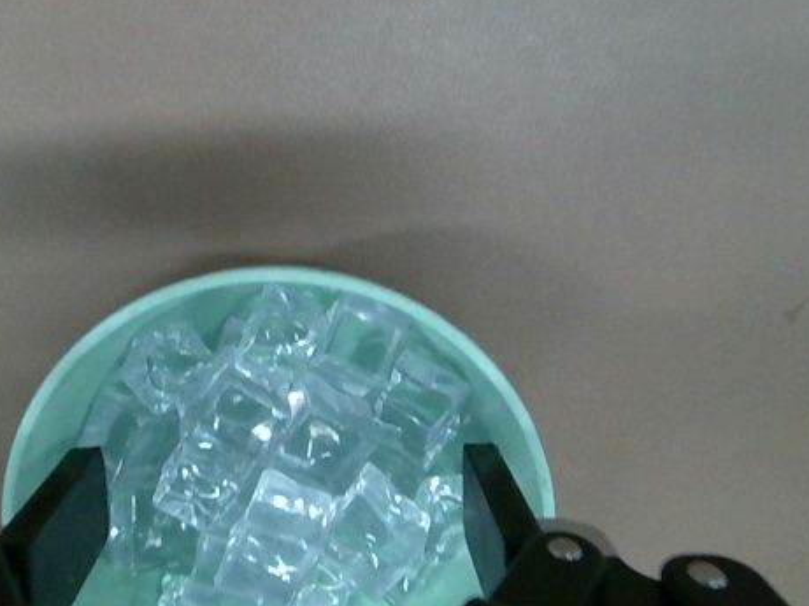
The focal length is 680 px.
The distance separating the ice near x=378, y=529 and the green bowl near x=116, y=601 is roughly 7.6 centimeters.
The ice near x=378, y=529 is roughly 2.8 centimeters across.
